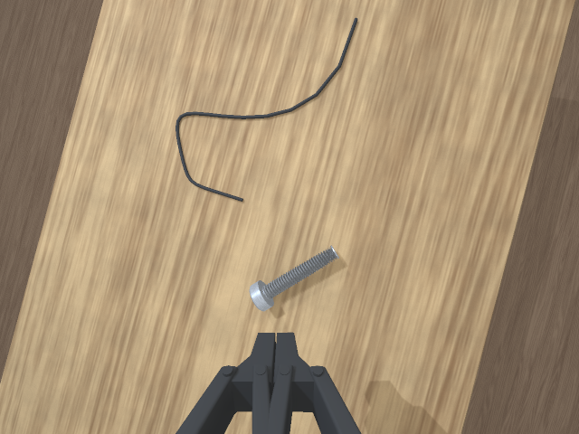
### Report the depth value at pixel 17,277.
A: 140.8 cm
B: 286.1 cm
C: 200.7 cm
A: 140.8 cm

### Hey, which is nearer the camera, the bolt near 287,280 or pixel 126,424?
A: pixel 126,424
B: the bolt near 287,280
B: the bolt near 287,280

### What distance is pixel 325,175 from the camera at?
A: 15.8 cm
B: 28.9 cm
B: 28.9 cm

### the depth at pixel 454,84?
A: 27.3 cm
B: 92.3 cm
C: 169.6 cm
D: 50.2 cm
A: 27.3 cm

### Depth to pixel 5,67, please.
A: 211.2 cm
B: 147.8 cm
B: 147.8 cm

